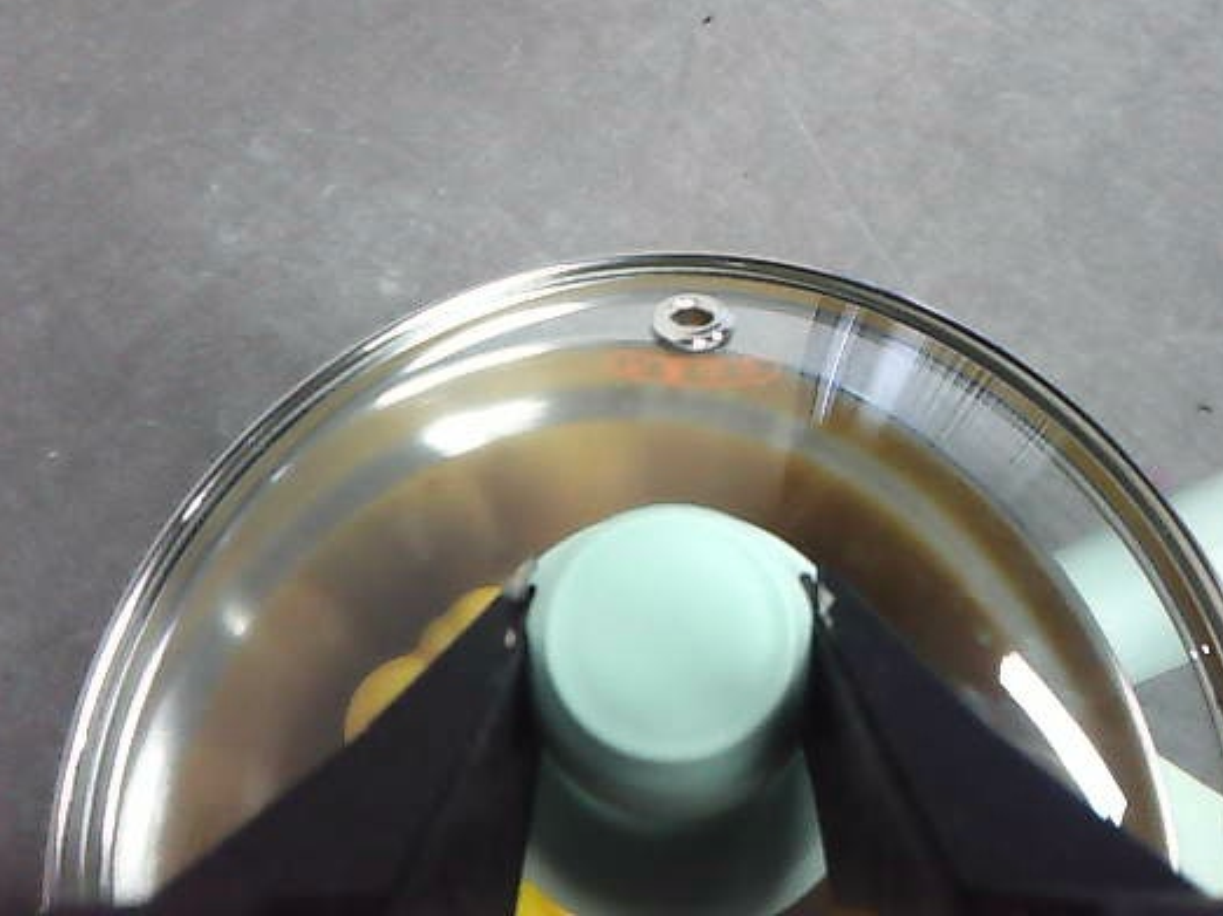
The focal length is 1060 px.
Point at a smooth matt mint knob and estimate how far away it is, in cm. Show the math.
Pixel: (671, 610)
Endpoints: (662, 824), (673, 505)
Size in pixels = sqrt((673 - 662)^2 + (824 - 505)^2) = 319 px
Actual size: about 3.1 cm
Depth = focal length * actual size / size in pixels = 1060 * 3.1 / 319 = 10.3 cm
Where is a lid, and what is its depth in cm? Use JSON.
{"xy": [802, 406], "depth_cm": 17.1}
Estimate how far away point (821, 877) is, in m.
0.114
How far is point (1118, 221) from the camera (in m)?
0.404
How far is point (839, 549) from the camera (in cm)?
16.5
